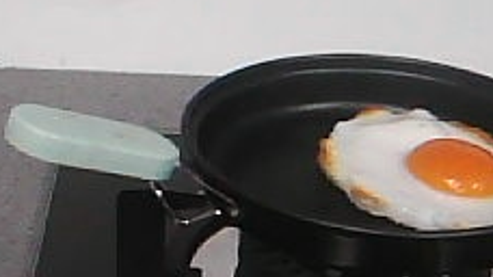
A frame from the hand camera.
Of the pale green handle and the fried egg, the camera is farther from the fried egg.
